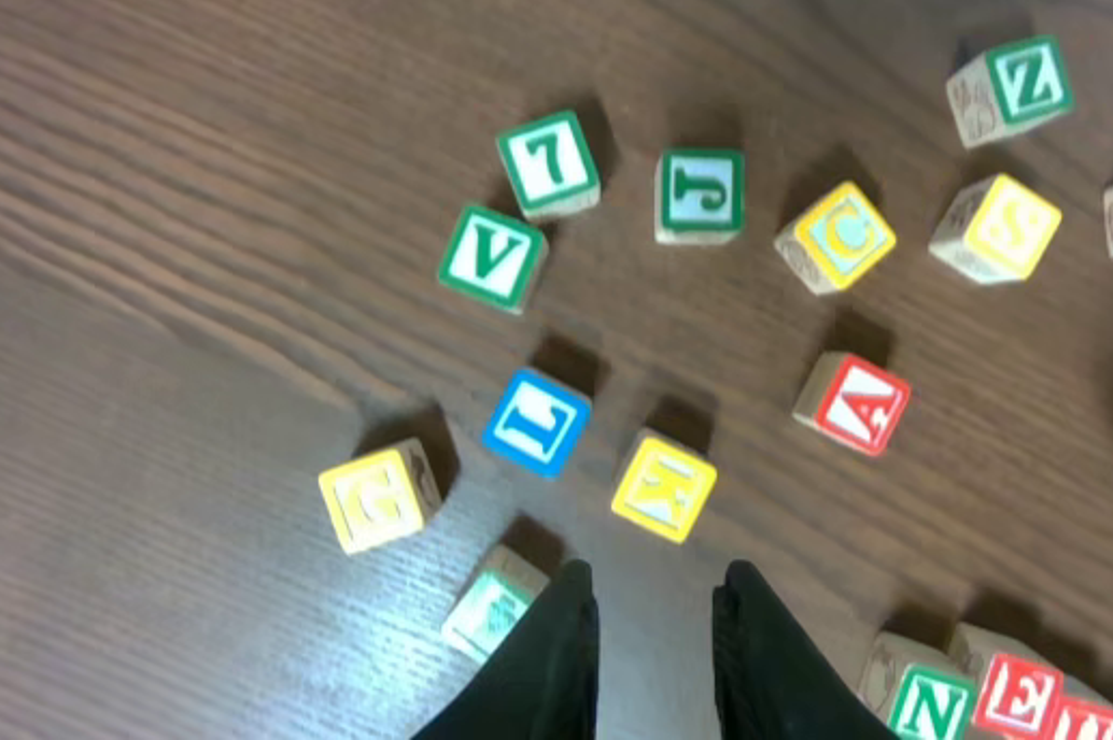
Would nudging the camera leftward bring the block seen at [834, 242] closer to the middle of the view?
No

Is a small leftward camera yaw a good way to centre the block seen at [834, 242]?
No

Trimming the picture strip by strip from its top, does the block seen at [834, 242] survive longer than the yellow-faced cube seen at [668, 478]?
No

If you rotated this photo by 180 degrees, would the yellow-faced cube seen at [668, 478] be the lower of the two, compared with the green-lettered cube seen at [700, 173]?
No

